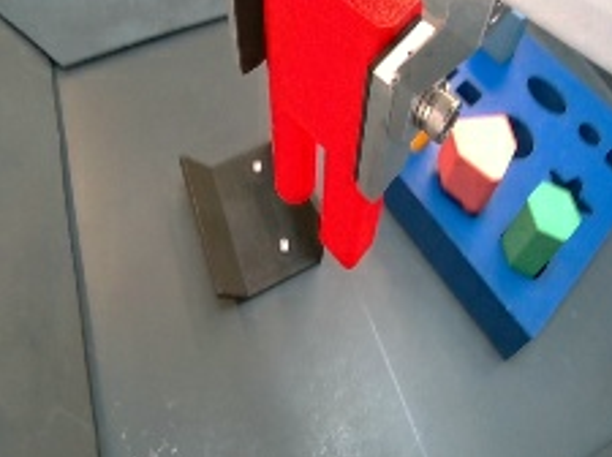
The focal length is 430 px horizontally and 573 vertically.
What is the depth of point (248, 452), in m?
0.351
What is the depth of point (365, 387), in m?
0.375
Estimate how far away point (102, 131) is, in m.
0.481
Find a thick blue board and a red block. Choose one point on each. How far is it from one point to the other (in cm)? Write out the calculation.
Thick blue board: pixel (567, 134), depth ≈ 43.3 cm
Red block: pixel (333, 1), depth ≈ 11.1 cm
Difference across the image ≈ 27.1 cm
Depth difference = 43.3 - 11.1 = 32.2 cm
Distance = √(difference across the image² + depth difference²) = √(27.1² + 32.2²) = 42.1 cm
